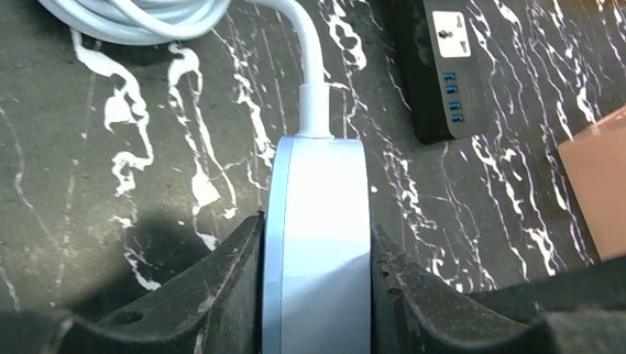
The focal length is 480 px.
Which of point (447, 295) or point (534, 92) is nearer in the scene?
point (447, 295)

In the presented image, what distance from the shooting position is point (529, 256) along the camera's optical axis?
409mm

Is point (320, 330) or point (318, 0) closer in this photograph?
point (320, 330)

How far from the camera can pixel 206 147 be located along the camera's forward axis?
276mm

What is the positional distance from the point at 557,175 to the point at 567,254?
0.251 ft

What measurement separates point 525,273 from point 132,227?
0.320 m

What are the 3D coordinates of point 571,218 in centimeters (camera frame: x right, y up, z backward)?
(25.1, -4.0, -45.4)

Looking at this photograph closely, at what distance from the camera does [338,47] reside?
1.129 ft

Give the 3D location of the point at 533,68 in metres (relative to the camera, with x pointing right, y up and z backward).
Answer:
(0.223, 0.110, -0.474)

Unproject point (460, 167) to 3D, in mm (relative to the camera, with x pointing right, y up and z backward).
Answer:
(121, 8, -386)

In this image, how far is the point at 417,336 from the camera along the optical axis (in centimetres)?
6.9

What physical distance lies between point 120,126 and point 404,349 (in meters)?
0.216

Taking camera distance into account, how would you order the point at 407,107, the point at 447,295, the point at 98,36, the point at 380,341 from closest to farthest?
the point at 447,295 → the point at 380,341 → the point at 98,36 → the point at 407,107

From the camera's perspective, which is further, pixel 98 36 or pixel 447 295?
pixel 98 36

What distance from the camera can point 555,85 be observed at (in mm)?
489

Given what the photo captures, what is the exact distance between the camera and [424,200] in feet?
1.171

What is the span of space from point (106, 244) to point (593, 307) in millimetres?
210

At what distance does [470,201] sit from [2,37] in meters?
0.329

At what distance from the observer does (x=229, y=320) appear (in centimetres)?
8.8

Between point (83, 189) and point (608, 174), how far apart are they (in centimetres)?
43.6

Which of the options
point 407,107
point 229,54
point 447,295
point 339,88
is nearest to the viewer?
point 447,295

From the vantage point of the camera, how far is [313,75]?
0.164 meters

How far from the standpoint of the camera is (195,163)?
0.270m
